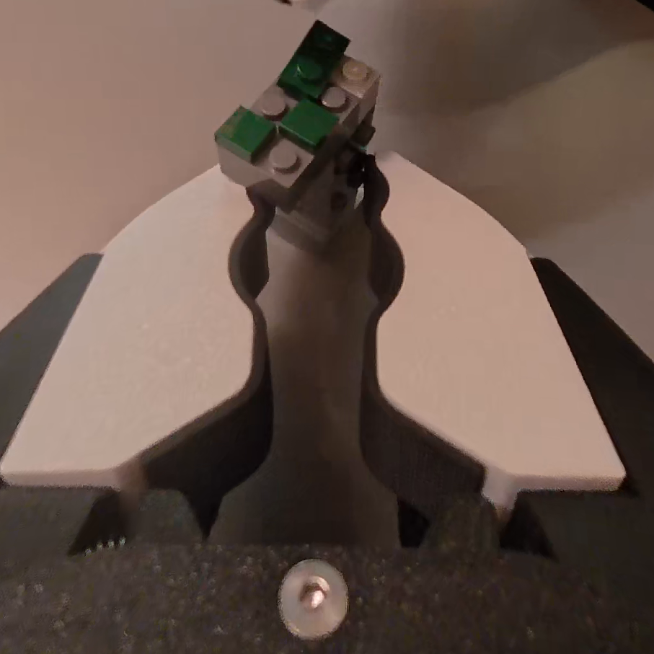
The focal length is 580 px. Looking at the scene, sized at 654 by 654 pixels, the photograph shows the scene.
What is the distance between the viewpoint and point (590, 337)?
83 millimetres

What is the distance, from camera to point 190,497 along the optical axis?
0.076 metres

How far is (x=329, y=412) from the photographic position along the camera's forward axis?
157 millimetres

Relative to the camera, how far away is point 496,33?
0.627 ft

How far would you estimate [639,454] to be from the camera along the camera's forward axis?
0.070 metres

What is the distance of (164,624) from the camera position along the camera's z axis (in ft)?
0.176

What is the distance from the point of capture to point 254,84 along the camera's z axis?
179 mm
